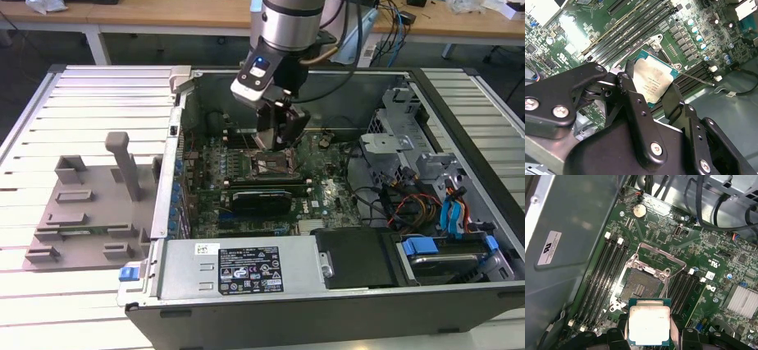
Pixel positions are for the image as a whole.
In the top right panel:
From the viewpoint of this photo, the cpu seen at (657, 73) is 0.14 metres away.
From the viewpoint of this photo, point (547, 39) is 0.20 metres away.
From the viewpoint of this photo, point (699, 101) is 0.25 metres away.
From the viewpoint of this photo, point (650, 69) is 0.14 metres away.
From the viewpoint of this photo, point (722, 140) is 0.10 metres away.
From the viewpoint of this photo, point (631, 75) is 0.12 metres away.
